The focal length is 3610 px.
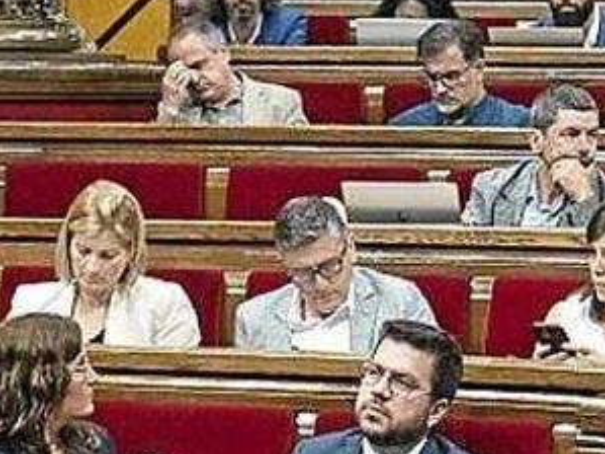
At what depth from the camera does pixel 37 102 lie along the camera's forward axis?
11.1 metres

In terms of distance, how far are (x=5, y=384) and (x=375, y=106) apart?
5118mm

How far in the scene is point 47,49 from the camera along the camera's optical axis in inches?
448

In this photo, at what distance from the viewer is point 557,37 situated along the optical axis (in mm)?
12059

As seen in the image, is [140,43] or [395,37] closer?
[395,37]

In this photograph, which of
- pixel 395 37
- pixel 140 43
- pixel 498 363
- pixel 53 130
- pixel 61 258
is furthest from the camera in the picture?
pixel 140 43

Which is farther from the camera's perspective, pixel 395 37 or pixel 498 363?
pixel 395 37

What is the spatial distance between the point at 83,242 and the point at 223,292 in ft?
1.49

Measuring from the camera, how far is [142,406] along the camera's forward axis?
6.59m

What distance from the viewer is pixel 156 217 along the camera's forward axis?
9384 mm

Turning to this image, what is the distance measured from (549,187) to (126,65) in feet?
9.48

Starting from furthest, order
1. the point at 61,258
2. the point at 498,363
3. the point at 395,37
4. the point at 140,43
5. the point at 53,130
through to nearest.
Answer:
the point at 140,43 → the point at 395,37 → the point at 53,130 → the point at 61,258 → the point at 498,363

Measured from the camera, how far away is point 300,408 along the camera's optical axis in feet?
21.3

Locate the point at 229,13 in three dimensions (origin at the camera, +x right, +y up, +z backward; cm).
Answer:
(-24, 71, -1209)

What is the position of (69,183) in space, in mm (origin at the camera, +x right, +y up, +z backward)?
(-614, 115, -9529)

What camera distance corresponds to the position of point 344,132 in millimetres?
9302

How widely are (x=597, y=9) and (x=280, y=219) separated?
17.7ft

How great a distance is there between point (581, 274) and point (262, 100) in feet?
8.59

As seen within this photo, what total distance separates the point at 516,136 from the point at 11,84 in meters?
2.31

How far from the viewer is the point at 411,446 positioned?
6.15 meters

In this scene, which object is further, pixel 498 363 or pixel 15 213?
pixel 15 213

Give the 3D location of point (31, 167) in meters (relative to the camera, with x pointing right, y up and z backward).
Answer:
(-0.72, 0.16, -9.59)

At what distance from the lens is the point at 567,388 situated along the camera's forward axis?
20.2ft
